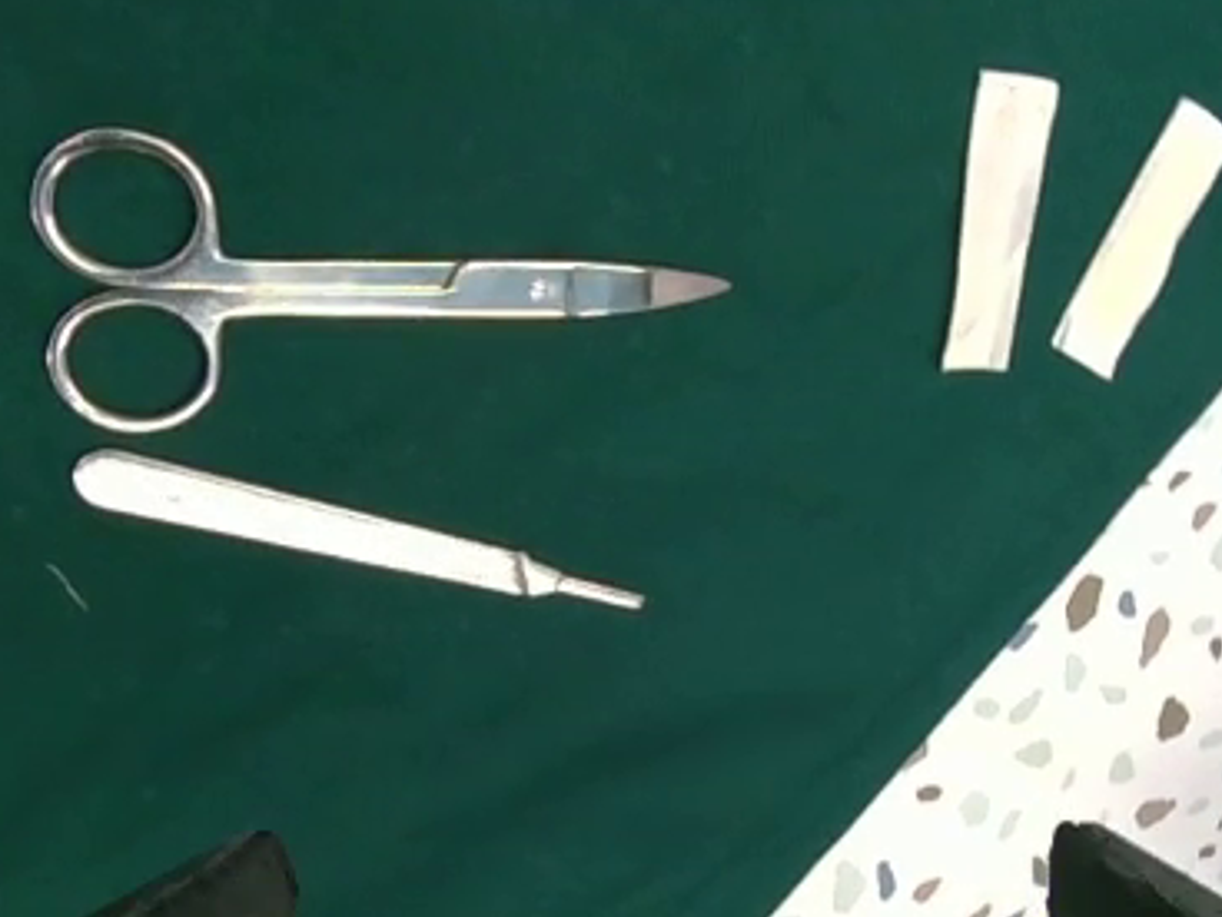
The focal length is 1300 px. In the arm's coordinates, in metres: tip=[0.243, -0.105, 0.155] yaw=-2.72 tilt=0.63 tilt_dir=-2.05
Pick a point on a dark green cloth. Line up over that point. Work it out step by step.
Dark green cloth: pixel (592, 38)
Spot straight below the gripper: (338, 473)
Gap right in the image ≈ 0.058 m
Gap up in the image ≈ 0.078 m
Image right, in the arm's axes = (cos(yaw), sin(yaw)) = (cos(-2.72), sin(-2.72)) = (-0.912, -0.409)
Image up, in the arm's axes = (-sin(yaw), cos(yaw)) = (0.409, -0.912)
Move = gap right × image right + gap up × image up = 0.058 × (-0.912, -0.409) + 0.078 × (0.409, -0.912) = (-0.021, -0.095) m
Target = tip + move = (0.243, -0.105) + (-0.021, -0.095) = (0.222, -0.200) m
Length of the move = √((-0.021)² + (-0.095)²) = 0.097 m
Lined up before moving (within 0.02 m)? 0.097 ≥ 0.02, so no
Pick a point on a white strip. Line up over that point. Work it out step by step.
White strip: pixel (1130, 270)
Spot straight below the gripper: (338, 473)
Gap right in the image ≈ 0.212 m
Gap up in the image ≈ 0.021 m
Image right, in the arm's axes = (cos(yaw), sin(yaw)) = (cos(-2.72), sin(-2.72)) = (-0.912, -0.409)
Image up, in the arm's axes = (-sin(yaw), cos(yaw)) = (0.409, -0.912)
Move = gap right × image right + gap up × image up = 0.212 × (-0.912, -0.409) + 0.021 × (0.409, -0.912) = (-0.185, -0.106) m
Target = tip + move = (0.243, -0.105) + (-0.185, -0.106) = (0.058, -0.211) m
Length of the move = √((-0.185)² + (-0.106)²) = 0.213 m
Lined up before moving (within 0.02 m)? 0.213 ≥ 0.02, so no
